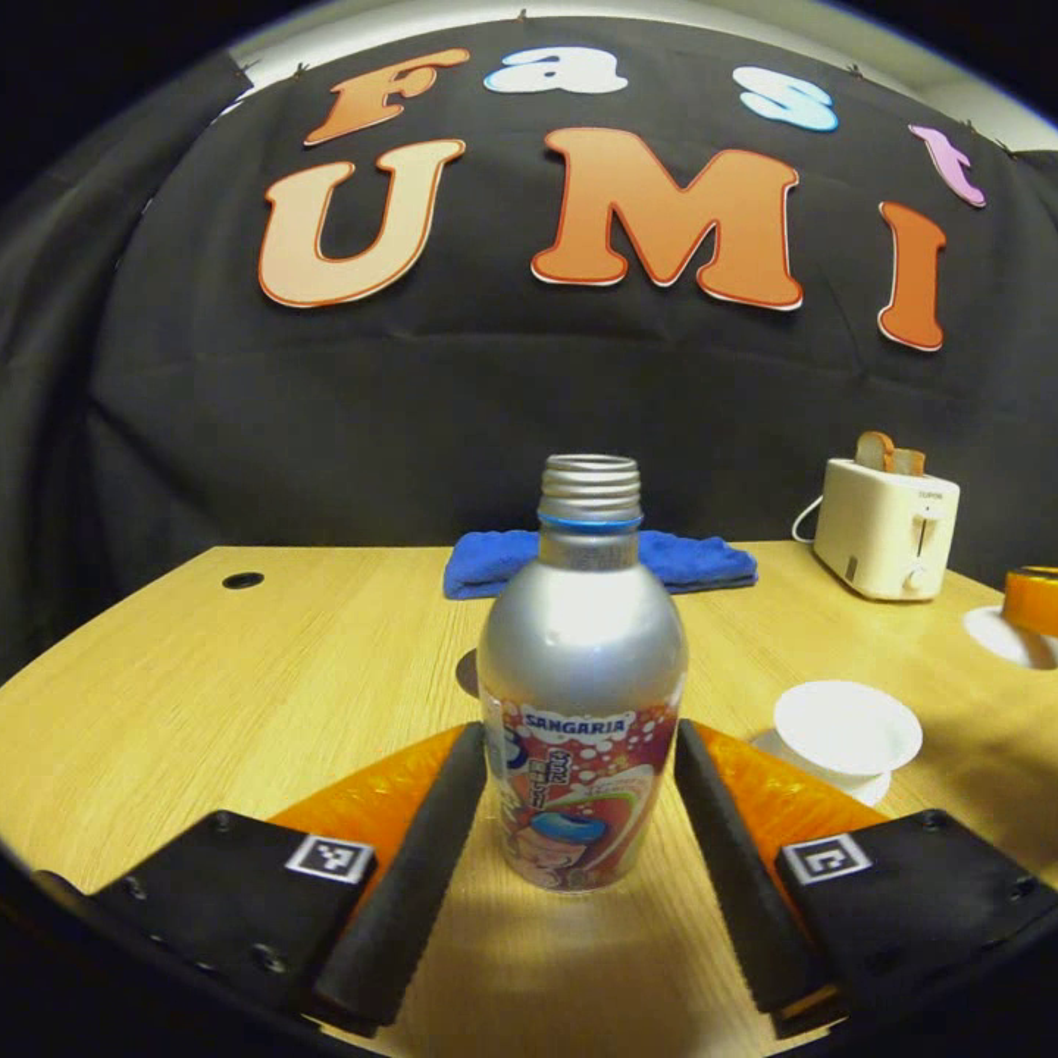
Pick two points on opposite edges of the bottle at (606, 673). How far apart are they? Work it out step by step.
True size: about 5.5 cm
Opposite edges: (478, 673), (684, 673)
Size in pixels = 684 - 478 = 206 px
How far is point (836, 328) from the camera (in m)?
0.545
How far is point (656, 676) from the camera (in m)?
0.113
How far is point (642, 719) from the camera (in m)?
0.114
